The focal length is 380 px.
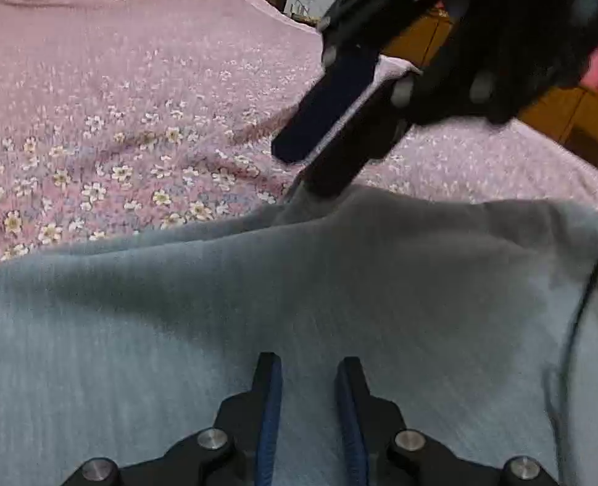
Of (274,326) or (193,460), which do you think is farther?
(274,326)

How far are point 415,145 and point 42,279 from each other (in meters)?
0.317

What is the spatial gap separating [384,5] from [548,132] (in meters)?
1.783

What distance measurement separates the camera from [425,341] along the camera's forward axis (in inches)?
5.31

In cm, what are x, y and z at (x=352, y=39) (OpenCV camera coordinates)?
(2.3, -9.2, 15.2)

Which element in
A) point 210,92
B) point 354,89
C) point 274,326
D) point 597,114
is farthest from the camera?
point 597,114

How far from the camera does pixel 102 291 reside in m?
0.112

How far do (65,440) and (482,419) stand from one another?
0.441ft

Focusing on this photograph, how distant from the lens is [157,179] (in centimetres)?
18.2

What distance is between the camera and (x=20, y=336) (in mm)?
94

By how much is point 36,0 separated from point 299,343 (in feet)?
4.919

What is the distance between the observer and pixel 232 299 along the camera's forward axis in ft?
0.405

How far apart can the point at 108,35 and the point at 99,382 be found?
0.563 metres

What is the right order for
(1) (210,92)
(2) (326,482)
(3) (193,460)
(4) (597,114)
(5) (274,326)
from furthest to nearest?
(4) (597,114) > (1) (210,92) > (5) (274,326) > (2) (326,482) > (3) (193,460)

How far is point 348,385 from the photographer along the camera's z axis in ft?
0.320

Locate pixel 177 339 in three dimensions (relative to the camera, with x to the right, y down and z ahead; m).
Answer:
(-0.038, 0.029, 0.110)

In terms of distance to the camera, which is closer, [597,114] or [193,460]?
[193,460]

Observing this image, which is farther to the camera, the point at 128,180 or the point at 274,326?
the point at 128,180

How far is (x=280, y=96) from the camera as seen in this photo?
1.097 feet

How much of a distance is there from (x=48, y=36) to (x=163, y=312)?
1.885 ft

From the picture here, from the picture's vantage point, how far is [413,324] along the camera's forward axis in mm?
139

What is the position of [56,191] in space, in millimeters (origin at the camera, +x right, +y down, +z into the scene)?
(-114, -26, 151)

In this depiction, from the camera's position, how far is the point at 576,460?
10.4cm
